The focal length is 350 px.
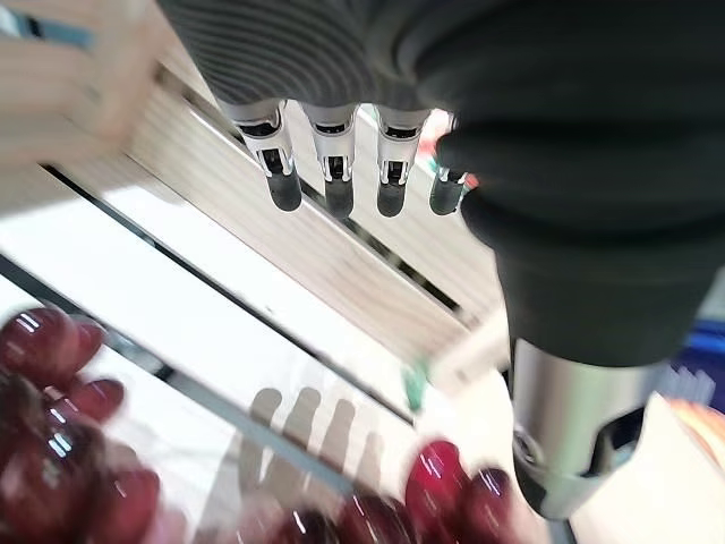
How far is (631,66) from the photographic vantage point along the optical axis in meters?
0.04

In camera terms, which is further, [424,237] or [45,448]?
[424,237]

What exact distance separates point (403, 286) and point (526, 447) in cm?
23.2

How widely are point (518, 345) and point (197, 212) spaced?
1.015 ft

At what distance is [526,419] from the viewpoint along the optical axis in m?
0.07

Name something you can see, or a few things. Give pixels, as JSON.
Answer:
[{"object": "grapes", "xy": [52, 442]}]

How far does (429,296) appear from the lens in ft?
1.02

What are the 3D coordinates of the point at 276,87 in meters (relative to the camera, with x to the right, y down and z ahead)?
(-0.021, -0.044, 0.076)

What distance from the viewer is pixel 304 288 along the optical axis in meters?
0.33

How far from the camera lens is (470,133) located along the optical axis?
54mm

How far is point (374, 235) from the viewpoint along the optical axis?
297mm

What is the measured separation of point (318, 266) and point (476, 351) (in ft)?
0.50

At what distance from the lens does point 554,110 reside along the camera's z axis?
4.4 cm

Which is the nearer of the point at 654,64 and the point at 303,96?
the point at 654,64

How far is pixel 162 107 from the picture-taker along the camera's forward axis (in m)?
0.27

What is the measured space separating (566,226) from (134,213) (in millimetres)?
297

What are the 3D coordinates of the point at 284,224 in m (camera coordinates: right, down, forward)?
(-0.075, -0.058, 0.302)

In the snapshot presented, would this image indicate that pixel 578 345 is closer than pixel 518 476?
Yes
